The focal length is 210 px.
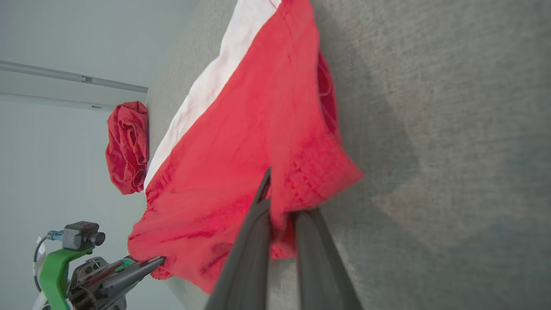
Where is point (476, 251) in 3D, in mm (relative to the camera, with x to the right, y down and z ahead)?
(69, 34, 70)

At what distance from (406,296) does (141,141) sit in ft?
1.586

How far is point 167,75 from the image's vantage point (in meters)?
0.359

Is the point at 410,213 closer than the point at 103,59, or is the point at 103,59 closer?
the point at 410,213

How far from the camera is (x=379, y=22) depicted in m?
0.095

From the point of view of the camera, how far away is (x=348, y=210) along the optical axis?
105mm

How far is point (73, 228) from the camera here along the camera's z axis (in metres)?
0.266

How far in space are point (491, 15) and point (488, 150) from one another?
1.80 inches

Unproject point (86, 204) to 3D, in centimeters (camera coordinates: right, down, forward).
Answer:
(-74.4, 20.0, 81.2)

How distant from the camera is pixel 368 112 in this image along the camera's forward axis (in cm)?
9.8

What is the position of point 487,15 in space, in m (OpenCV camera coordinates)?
(0.072, -0.047, 0.068)

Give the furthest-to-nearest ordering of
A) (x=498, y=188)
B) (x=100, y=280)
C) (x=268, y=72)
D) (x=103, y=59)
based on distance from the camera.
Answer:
(x=103, y=59) → (x=100, y=280) → (x=268, y=72) → (x=498, y=188)

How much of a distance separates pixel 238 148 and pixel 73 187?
3.278 ft

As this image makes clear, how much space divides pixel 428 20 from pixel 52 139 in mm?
1147

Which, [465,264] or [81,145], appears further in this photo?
[81,145]

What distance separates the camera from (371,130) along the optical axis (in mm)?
97

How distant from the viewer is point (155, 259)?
254mm

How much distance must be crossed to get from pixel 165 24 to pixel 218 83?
0.631 m

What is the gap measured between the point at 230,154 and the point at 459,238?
0.467ft

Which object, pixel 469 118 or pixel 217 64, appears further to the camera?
pixel 217 64

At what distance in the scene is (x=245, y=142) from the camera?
15.6cm

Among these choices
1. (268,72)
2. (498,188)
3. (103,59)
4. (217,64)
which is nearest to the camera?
(498,188)

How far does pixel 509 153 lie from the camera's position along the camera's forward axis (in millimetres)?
64
